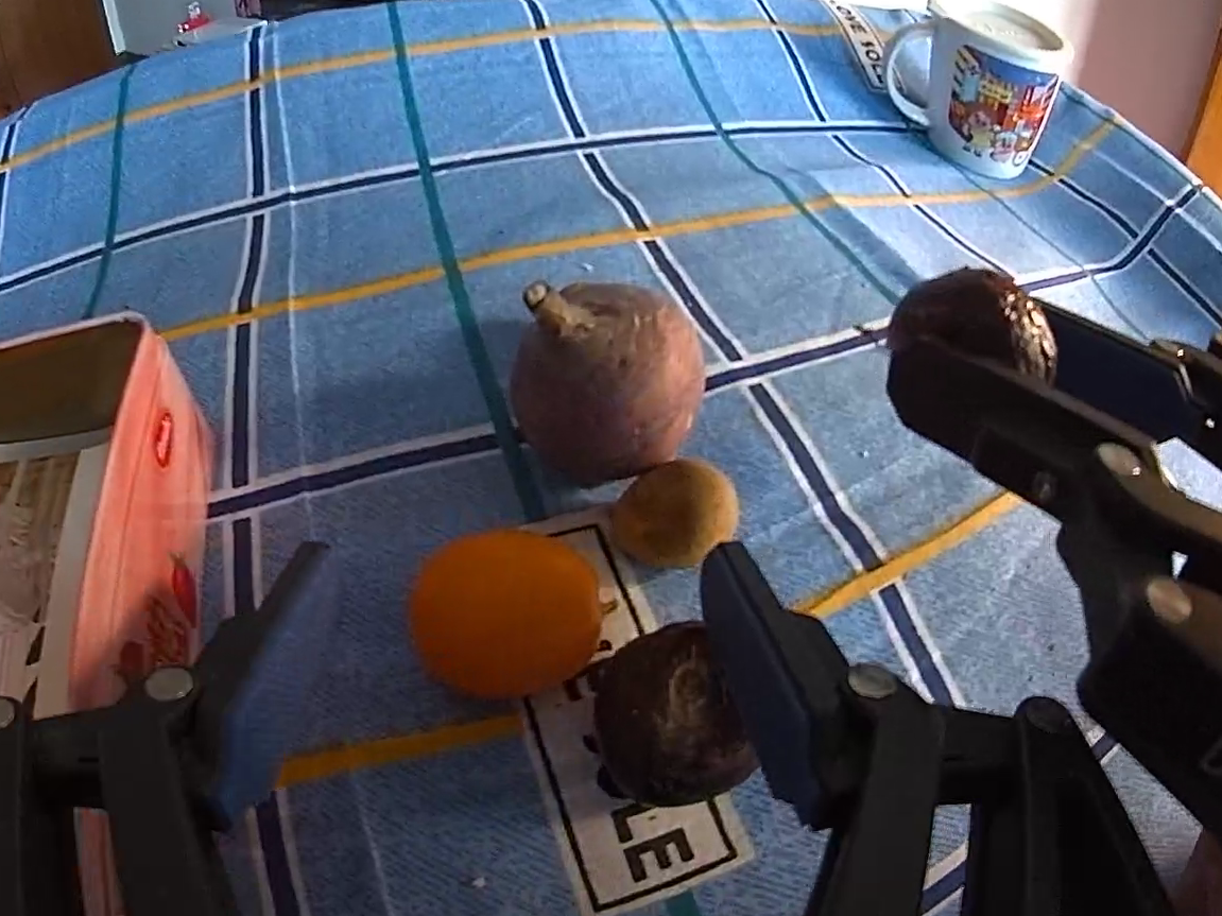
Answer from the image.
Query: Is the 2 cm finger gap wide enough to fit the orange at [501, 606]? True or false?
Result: False
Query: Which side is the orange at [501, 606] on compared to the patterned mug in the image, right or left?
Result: Left
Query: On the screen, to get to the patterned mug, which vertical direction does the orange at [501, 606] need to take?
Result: Up
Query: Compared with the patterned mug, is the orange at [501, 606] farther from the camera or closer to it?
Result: Closer
